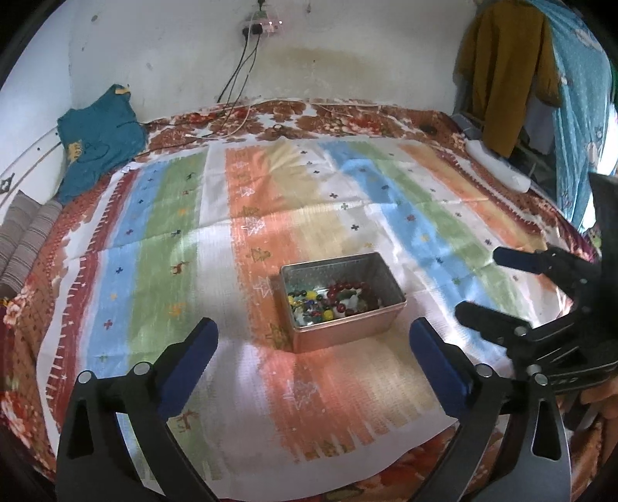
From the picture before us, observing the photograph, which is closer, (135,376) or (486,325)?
(135,376)

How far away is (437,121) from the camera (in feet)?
3.27

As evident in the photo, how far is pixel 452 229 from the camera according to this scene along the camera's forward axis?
496 mm

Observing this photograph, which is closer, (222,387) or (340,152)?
(222,387)

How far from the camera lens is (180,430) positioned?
0.18 m

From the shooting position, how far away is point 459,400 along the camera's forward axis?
0.06 meters

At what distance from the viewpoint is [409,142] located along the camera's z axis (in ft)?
2.91

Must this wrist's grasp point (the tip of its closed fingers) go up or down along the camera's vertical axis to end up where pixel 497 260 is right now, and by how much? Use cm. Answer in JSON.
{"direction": "up", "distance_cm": 2.9}

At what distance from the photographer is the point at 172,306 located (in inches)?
11.71

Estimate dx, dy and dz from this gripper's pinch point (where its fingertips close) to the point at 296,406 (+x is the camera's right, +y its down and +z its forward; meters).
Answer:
(-0.019, 0.134, 0.093)

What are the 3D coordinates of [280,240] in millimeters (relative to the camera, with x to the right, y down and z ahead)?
(-58, -26, 422)

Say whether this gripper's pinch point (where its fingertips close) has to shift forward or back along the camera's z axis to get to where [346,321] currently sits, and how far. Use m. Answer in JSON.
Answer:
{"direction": "forward", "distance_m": 0.121}

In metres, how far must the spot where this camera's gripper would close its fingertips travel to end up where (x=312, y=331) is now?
0.12

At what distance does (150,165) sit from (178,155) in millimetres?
101

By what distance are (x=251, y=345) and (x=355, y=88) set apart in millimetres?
1201

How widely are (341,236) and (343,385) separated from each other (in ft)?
0.89

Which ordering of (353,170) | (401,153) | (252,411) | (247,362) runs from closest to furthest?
(252,411) → (247,362) → (353,170) → (401,153)

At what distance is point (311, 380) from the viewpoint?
0.25 metres

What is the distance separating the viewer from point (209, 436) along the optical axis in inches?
7.15

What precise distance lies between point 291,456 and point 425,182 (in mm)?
734

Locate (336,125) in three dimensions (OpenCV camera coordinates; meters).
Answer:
(0.098, -0.540, 0.885)

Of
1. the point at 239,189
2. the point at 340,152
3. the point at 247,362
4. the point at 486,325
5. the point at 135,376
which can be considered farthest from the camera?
the point at 340,152

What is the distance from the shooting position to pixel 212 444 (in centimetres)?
17.5

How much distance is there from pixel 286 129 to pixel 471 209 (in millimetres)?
705

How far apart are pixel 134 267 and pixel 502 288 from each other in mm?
715

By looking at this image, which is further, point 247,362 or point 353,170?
point 353,170

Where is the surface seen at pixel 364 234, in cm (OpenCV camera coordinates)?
(9.8, -3.9, 44.8)
